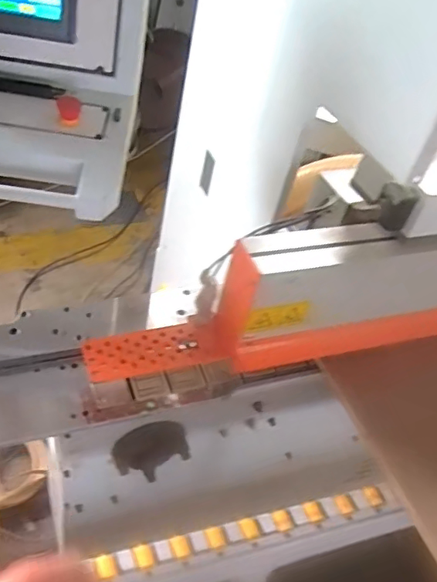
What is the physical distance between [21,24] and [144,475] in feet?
2.636

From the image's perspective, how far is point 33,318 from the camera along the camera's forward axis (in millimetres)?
913

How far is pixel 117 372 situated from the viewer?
2.716 feet

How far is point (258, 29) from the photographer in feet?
3.880

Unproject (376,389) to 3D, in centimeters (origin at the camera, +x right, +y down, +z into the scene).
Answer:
(27.6, 17.4, 101.9)

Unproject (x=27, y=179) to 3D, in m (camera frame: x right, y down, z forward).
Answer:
(-0.304, -0.177, 0.840)

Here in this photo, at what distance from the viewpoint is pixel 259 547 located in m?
0.777

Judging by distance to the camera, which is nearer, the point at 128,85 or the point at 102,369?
the point at 102,369

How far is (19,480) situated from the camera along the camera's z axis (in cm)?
158.7

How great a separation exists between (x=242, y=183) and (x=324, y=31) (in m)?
0.507

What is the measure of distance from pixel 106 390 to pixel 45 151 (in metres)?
0.392

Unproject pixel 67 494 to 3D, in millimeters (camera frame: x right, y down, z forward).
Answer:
(-279, 371, 997)

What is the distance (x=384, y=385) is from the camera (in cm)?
102.6

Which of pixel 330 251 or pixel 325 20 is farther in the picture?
pixel 325 20

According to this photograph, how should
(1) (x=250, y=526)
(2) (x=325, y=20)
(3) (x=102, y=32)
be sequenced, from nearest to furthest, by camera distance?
(1) (x=250, y=526) < (3) (x=102, y=32) < (2) (x=325, y=20)

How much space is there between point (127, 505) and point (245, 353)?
446 mm

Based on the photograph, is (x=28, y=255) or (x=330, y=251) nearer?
(x=330, y=251)

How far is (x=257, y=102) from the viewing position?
1.448 metres

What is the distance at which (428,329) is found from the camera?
103.8cm

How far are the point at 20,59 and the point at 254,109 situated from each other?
2.420ft

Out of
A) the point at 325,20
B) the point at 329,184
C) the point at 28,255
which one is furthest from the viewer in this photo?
the point at 28,255

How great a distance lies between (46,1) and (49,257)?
1634mm

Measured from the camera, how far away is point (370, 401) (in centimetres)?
99.8
